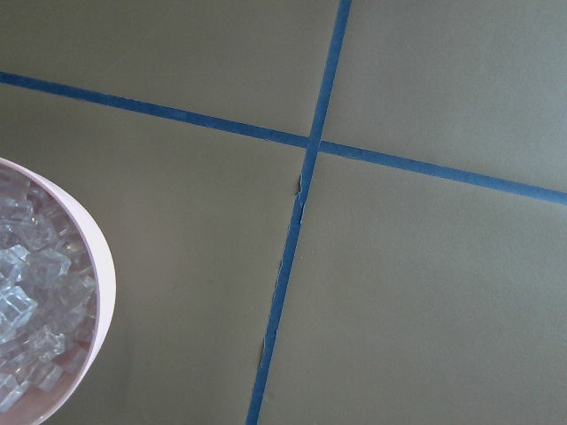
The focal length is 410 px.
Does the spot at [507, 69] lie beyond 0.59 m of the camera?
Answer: No
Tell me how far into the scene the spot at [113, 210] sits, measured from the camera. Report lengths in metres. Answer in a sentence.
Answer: From the lens, the spot at [113, 210] is about 0.368 m away.
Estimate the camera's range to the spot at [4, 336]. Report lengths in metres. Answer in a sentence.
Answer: Relative to the camera, the spot at [4, 336] sits at a depth of 0.309 m.
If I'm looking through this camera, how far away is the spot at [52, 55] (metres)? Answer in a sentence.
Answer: The estimated depth of the spot at [52, 55] from the camera is 0.366 m.
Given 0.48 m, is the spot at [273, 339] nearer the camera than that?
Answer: Yes
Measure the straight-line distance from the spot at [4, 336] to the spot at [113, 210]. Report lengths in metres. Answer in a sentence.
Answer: In the real scene, the spot at [4, 336] and the spot at [113, 210] are separated by 0.127 m, point to point.
